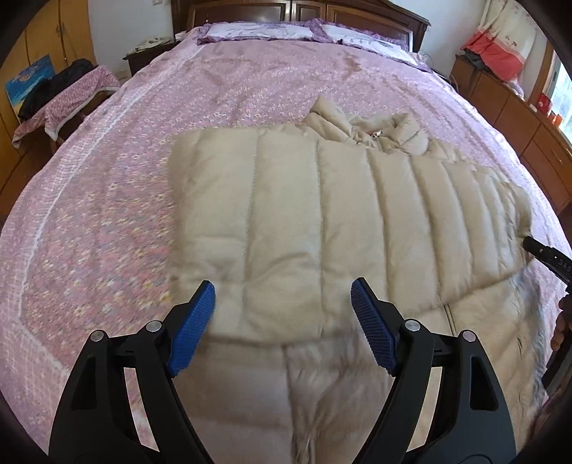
**Question:** What depth would a depth sensor at the camera report for the surface at (148, 293), in centimeters? Digits only.
**Answer:** 14.4

**Question:** Where in the image can you see the bed?
**Answer:** (250, 90)

